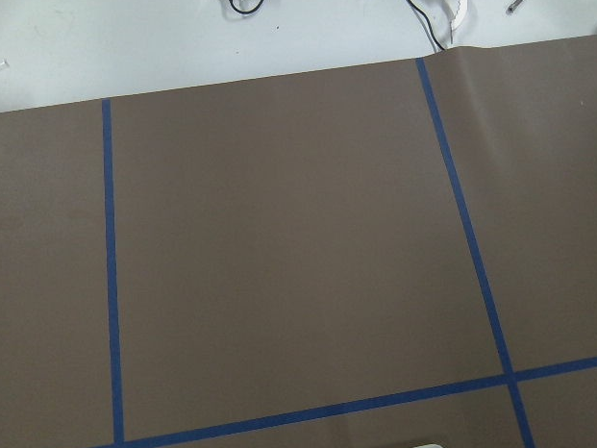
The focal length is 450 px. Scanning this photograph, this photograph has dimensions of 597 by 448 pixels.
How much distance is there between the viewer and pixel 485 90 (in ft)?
1.86

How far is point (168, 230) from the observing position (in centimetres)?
50.8

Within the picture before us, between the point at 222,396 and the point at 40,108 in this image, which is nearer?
the point at 222,396

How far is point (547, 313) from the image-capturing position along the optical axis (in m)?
0.48

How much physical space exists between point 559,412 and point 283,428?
0.927ft

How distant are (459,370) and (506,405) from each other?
0.185ft

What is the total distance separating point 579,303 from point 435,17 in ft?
1.62

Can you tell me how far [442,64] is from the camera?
1.889 feet

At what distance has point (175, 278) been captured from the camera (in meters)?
0.49

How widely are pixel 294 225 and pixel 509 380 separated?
0.28m

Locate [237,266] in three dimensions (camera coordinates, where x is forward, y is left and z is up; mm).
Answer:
(496, 67, -47)

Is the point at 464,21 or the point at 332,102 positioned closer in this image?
the point at 332,102

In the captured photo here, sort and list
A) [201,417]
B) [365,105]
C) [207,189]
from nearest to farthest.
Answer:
1. [201,417]
2. [207,189]
3. [365,105]

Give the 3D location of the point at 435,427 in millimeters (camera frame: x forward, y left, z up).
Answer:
(446, -138, -204)

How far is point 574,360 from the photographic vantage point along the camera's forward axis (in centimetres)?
46.6

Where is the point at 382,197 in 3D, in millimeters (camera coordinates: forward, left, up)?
(522, -98, 31)

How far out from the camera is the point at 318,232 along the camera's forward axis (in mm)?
508

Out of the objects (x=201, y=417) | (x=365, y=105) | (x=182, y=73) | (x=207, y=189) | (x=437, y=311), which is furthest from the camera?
(x=182, y=73)

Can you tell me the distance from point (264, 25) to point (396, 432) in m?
0.62

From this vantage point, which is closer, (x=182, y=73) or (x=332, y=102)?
(x=332, y=102)

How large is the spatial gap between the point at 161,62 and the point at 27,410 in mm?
511

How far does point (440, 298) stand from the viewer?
0.49 metres

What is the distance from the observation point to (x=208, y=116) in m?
0.55
